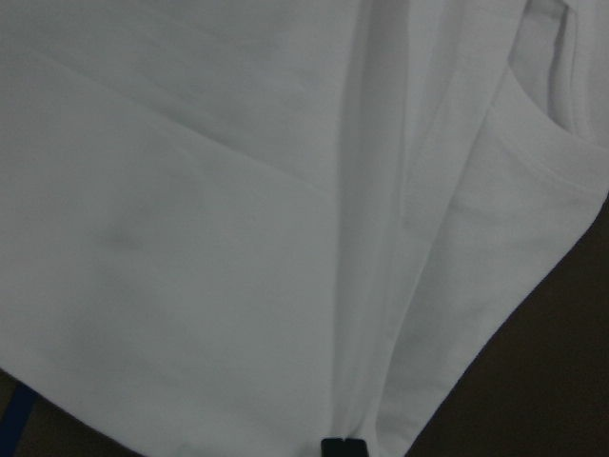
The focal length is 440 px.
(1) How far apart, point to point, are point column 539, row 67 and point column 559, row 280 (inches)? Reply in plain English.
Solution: Taking depth into account, point column 539, row 67 and point column 559, row 280 are 4.1 inches apart.
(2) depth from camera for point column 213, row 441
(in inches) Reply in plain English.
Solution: Measured from the camera, point column 213, row 441 is 7.2 inches away.
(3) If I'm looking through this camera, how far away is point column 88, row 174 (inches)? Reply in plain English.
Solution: The range from the camera to point column 88, row 174 is 7.5 inches.
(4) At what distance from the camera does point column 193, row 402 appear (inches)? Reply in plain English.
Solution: Relative to the camera, point column 193, row 402 sits at a depth of 7.3 inches.
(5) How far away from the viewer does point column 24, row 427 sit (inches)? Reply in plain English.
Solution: Point column 24, row 427 appears at a camera distance of 7.1 inches.
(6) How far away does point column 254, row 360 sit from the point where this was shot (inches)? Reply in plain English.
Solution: Point column 254, row 360 lies at roughly 7.5 inches from the camera.
